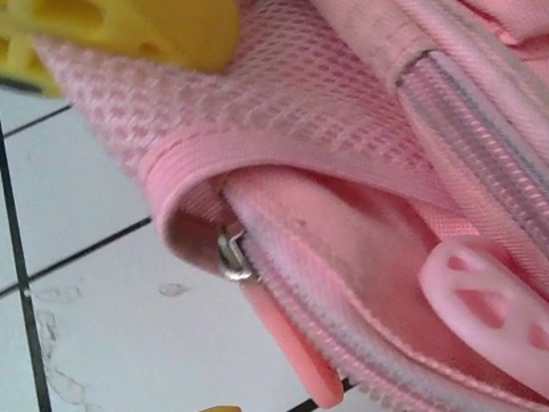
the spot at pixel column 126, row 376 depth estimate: 171 mm
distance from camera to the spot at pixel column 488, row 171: 82 mm
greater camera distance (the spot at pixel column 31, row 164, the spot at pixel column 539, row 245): The spot at pixel column 31, row 164
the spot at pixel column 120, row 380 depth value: 171 mm
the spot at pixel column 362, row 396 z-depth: 148 mm
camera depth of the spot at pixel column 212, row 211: 82 mm
